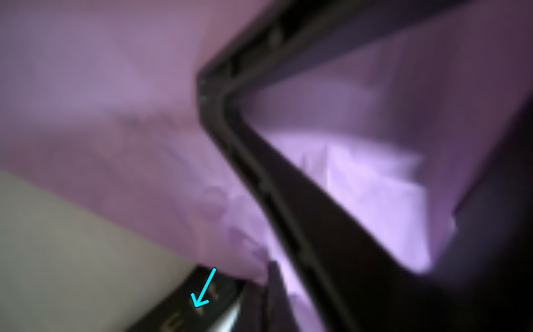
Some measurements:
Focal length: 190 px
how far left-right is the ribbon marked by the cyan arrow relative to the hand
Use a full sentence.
To be in line with the ribbon marked by the cyan arrow, the fingertips should slide 1.1 in left.
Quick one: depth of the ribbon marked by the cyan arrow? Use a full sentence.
Along the camera's viewing axis, the ribbon marked by the cyan arrow is 3.0 in out.
